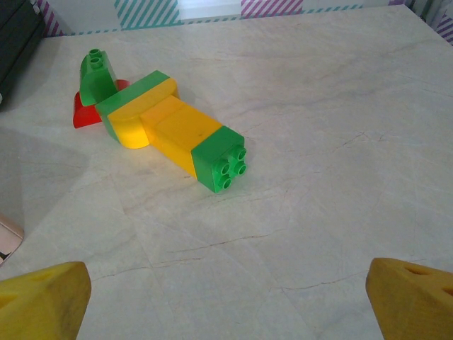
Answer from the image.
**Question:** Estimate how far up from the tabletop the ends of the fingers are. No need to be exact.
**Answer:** 67mm

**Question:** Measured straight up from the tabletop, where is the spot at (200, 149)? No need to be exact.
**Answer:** 31mm

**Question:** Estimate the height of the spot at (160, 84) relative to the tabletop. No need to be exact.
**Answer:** 32mm

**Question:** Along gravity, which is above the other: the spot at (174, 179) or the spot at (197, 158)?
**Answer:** The spot at (197, 158)

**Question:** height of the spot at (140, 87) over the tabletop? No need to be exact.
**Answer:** 32mm

